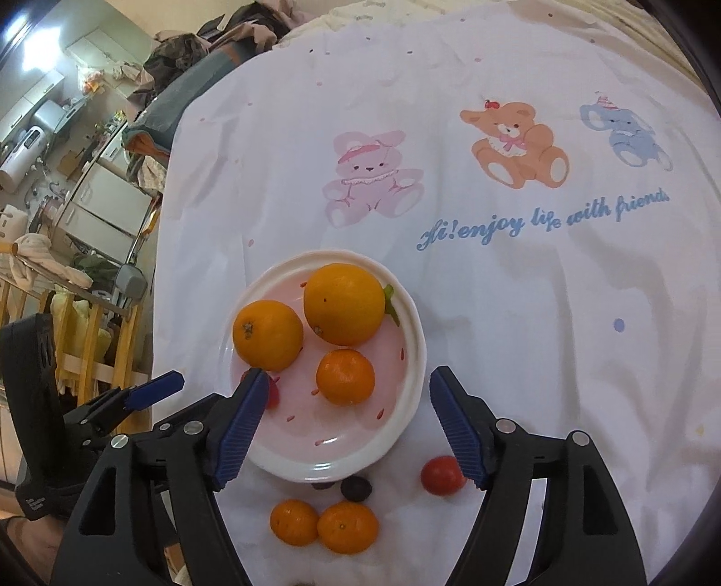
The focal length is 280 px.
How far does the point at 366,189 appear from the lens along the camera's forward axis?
0.917 feet

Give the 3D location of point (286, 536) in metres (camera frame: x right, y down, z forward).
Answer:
(-0.053, 0.184, 0.146)

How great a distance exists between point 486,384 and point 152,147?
598 millimetres

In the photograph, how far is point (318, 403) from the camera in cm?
22.2

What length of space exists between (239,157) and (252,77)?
0.273 metres

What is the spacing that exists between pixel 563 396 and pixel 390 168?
0.264m

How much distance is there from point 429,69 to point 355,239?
0.312 metres

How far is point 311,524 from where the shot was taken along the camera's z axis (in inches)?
6.03

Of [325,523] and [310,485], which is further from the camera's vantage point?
[310,485]

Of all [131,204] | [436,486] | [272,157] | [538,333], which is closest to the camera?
[436,486]

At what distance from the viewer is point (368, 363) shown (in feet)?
0.650

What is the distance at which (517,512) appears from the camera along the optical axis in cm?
4.2

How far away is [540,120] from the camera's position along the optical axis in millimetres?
215

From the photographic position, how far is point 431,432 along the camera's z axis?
6.89 inches

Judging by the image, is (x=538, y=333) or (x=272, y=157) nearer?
(x=538, y=333)

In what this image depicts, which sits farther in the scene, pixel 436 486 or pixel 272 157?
pixel 272 157

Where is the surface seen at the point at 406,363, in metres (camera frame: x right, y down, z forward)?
(0.033, 0.050, 0.194)

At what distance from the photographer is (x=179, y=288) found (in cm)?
31.1

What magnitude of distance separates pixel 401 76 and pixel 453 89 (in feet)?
0.326

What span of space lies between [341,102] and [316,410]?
16.08 inches

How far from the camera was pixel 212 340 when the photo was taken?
0.903 ft

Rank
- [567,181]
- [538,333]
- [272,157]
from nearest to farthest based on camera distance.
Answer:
[538,333], [567,181], [272,157]

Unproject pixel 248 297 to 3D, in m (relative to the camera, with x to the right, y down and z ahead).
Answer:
(-0.111, 0.004, 0.263)
